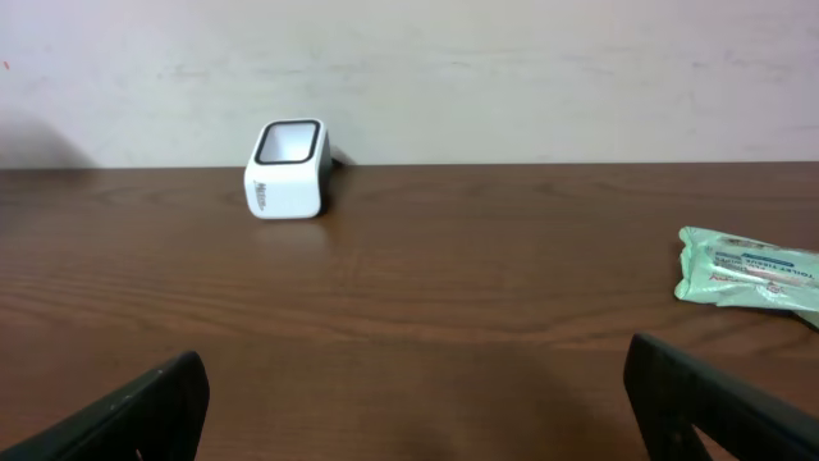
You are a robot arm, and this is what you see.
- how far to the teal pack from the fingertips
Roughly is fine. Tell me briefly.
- 0.35 m from the fingertips.
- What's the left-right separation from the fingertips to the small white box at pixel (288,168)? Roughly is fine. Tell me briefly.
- 0.13 m to the left, more or less.
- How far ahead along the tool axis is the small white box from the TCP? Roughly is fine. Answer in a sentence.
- It's 0.38 m.
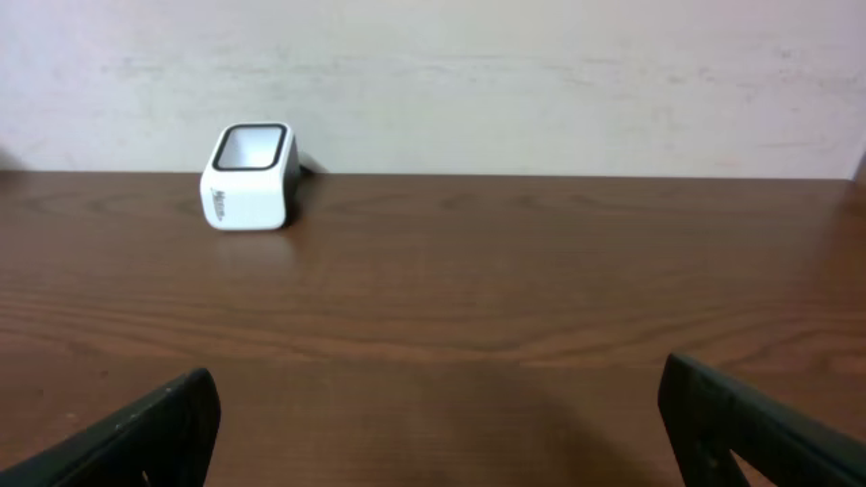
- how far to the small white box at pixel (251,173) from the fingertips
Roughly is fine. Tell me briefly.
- 0.42 m from the fingertips.
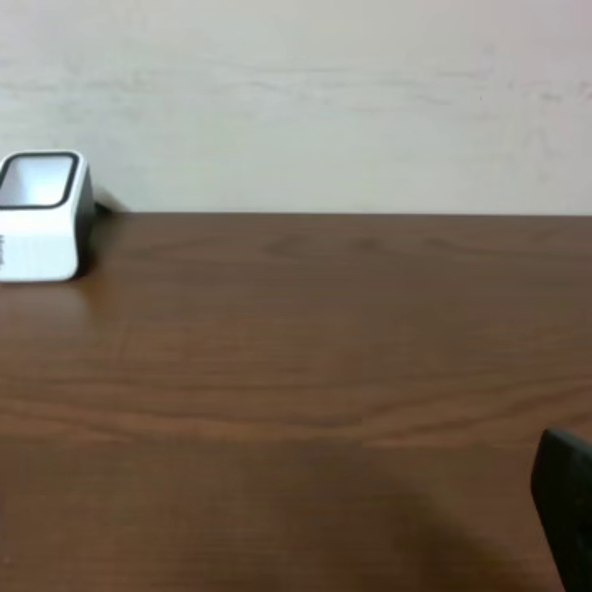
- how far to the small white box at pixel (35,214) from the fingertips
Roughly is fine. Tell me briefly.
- 0.42 m from the fingertips.
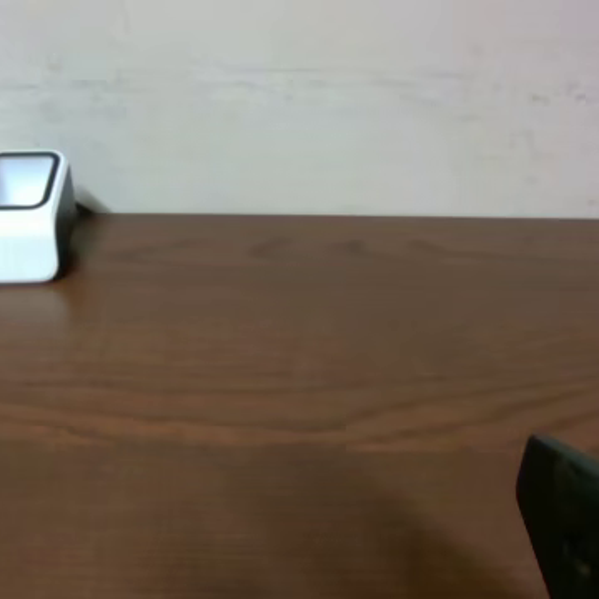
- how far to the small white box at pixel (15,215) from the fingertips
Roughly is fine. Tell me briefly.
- 0.42 m from the fingertips.
